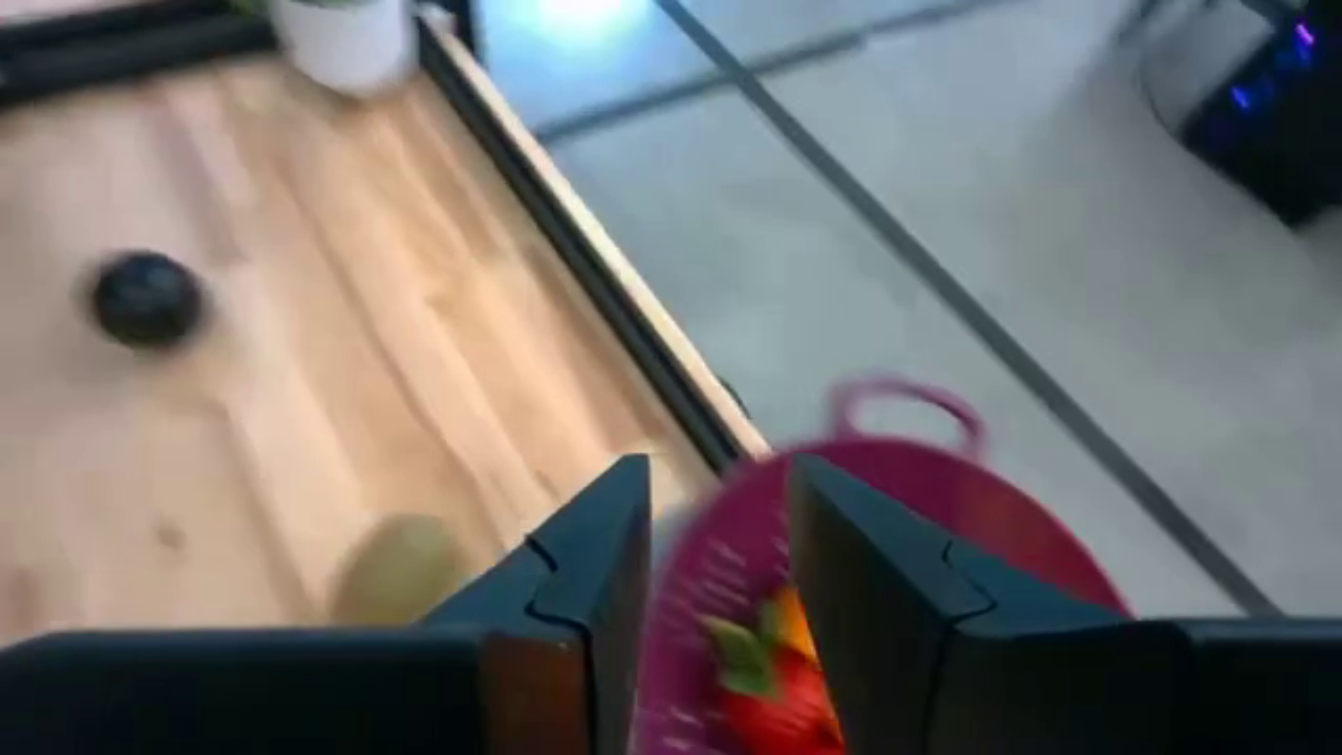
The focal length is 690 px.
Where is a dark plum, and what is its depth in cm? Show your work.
Pixel: (145, 298)
Endpoints: (147, 250), (147, 349)
Apparent size = 349 - 250 = 99 px
Actual size ≈ 5.7 cm
Depth = focal length * actual size / apparent size = 690 * 5.7 / 99 = 39.7 cm
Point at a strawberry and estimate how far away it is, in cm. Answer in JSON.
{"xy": [749, 655], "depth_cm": 20.8}
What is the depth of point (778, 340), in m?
1.53
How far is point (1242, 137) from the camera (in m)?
1.99
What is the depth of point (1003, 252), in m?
1.78
